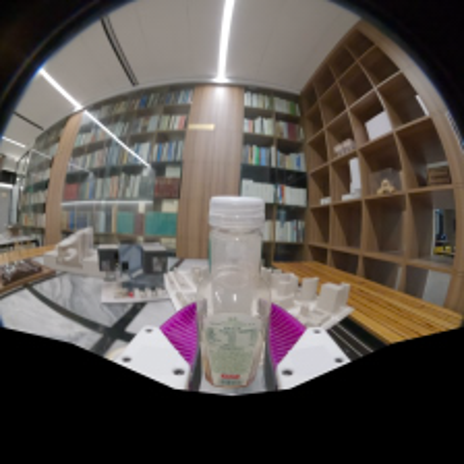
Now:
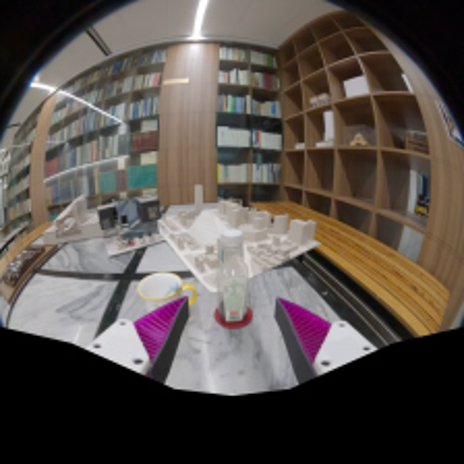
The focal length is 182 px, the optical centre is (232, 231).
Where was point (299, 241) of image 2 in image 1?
[331, 309]
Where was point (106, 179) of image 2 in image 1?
[124, 219]
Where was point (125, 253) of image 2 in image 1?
[120, 304]
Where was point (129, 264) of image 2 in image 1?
[121, 318]
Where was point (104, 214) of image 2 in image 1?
[104, 255]
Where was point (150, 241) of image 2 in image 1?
[152, 296]
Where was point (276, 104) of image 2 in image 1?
[301, 156]
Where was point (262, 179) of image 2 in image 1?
[285, 237]
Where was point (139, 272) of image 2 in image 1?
[129, 331]
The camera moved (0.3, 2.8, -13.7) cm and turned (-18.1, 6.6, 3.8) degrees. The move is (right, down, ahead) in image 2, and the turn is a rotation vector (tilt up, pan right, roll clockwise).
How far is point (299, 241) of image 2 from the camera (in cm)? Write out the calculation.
In image 1: (331, 309)
Lens distortion: too large to triangulate
Depth ≈ 76.6 cm
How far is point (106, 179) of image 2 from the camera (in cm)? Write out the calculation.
In image 1: (124, 219)
Lens distortion: too large to triangulate
Depth ≈ 196.3 cm
